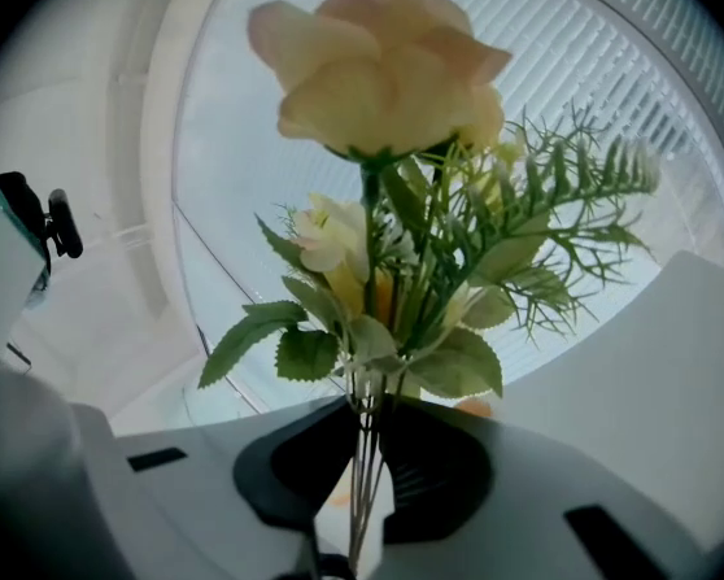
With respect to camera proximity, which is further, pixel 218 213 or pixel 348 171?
pixel 218 213

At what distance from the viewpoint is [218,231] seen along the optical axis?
69.5 cm

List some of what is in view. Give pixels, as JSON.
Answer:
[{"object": "big pale rose", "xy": [382, 81]}, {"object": "stems", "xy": [362, 476]}]

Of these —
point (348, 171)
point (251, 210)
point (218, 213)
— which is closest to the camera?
point (348, 171)

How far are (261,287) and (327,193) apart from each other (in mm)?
447

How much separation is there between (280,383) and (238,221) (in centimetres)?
86.8

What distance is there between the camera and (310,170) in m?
0.391

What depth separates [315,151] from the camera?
1.196 feet

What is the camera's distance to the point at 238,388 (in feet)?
6.767

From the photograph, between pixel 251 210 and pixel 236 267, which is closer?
pixel 251 210

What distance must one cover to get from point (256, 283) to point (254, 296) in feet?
0.230

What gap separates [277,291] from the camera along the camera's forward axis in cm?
63.5

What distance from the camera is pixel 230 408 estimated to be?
191.6cm

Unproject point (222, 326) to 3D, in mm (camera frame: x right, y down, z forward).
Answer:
(-915, 227, 1142)

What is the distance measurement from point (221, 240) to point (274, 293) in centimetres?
35.2

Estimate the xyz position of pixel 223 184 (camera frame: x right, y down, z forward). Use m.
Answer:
(-0.478, -0.362, 0.567)

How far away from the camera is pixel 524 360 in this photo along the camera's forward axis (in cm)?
30.6

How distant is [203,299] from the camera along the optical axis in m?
1.154
